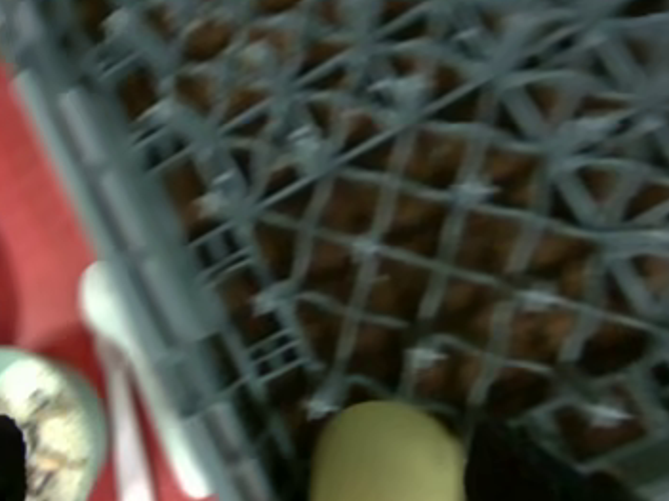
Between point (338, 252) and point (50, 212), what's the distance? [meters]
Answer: approx. 0.195 meters
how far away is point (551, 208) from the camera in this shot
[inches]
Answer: approx. 13.8 inches
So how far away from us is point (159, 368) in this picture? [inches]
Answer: approx. 11.1 inches
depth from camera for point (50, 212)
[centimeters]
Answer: approx. 39.2 centimeters
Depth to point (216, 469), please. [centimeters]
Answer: approx. 27.8 centimeters
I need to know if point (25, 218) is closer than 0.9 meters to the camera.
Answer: yes
